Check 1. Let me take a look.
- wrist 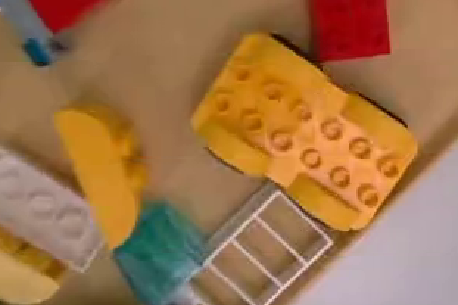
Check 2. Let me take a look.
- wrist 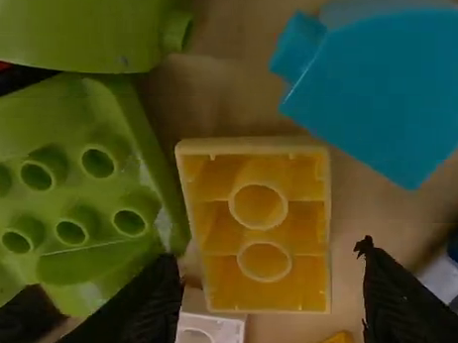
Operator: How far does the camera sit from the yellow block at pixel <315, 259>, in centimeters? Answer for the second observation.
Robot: 9.5 cm.
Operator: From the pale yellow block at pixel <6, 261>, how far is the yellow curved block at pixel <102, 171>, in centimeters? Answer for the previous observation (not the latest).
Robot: 5.8 cm.
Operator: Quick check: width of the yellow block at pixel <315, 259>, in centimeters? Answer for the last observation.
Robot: 3.1 cm.
